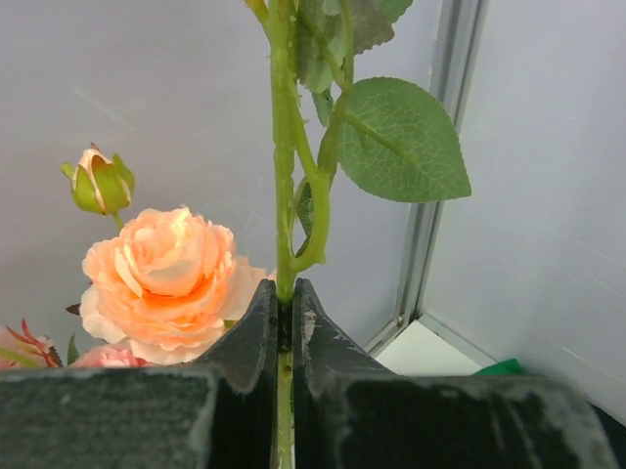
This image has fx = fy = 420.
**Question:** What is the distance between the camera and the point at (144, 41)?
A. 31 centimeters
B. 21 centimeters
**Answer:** B

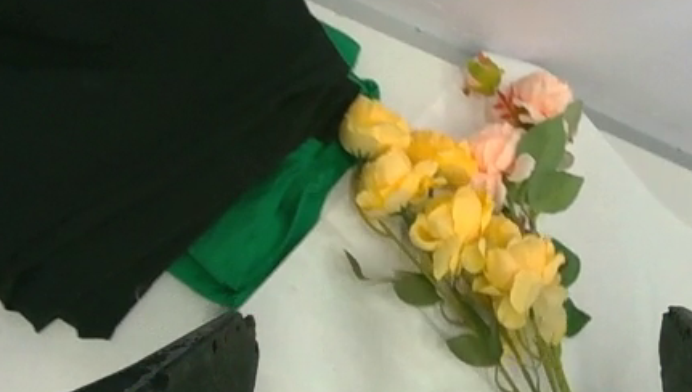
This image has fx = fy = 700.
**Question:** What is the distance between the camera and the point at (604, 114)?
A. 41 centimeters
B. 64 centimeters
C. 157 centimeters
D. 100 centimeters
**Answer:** B

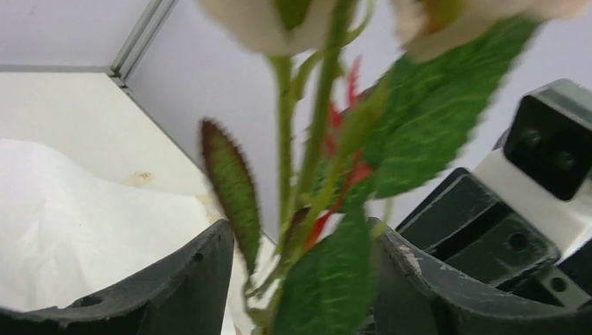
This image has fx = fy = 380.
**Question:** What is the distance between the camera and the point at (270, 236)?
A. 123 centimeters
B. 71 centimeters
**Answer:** B

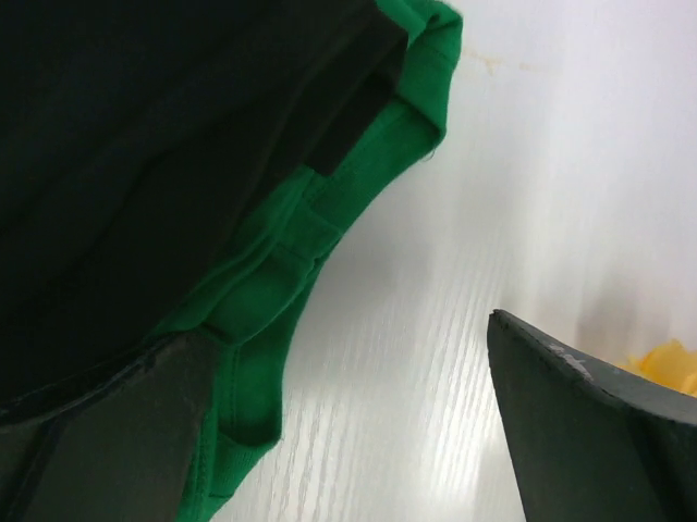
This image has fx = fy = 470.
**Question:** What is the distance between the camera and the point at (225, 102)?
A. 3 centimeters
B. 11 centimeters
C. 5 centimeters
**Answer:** B

